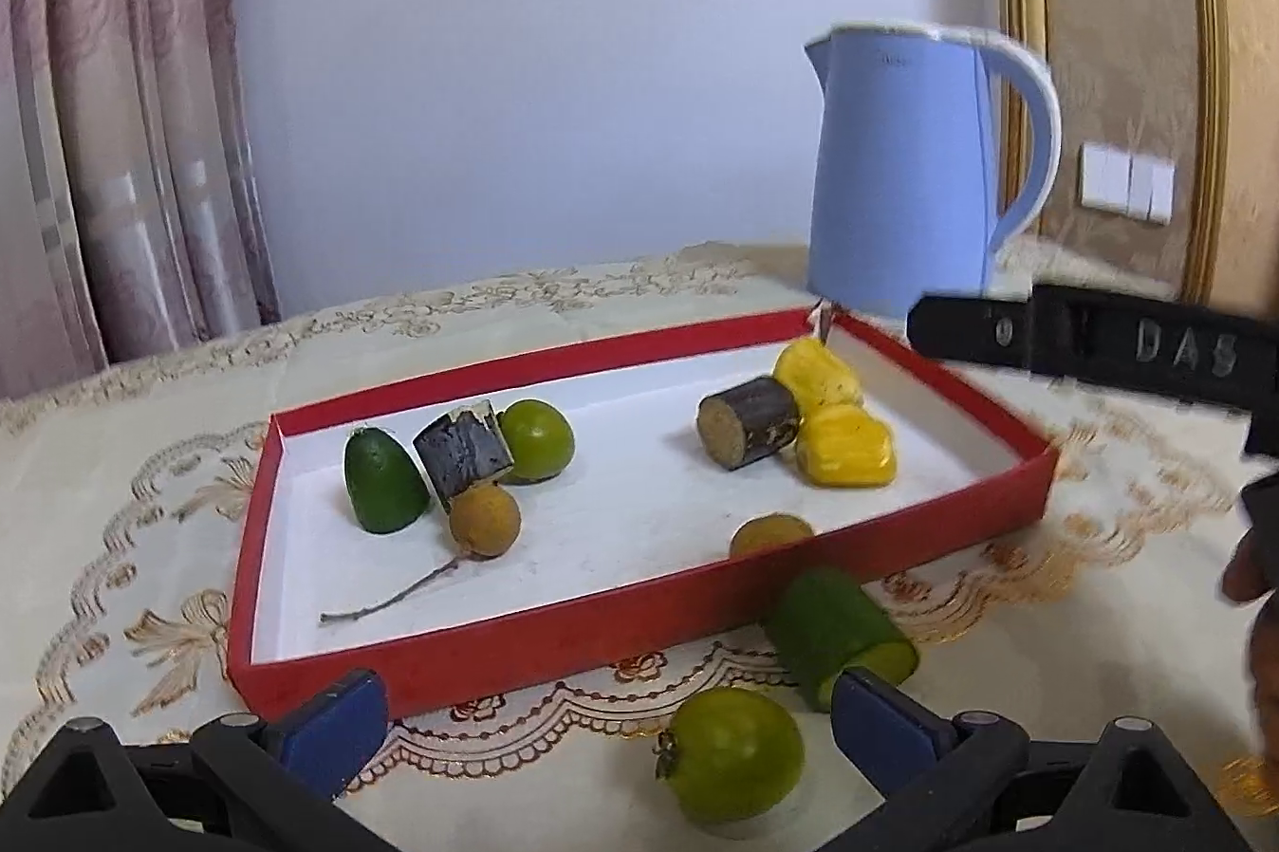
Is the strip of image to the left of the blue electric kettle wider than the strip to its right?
Yes
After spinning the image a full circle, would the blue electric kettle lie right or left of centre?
Right
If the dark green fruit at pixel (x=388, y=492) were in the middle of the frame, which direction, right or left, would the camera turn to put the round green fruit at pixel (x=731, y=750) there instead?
Right
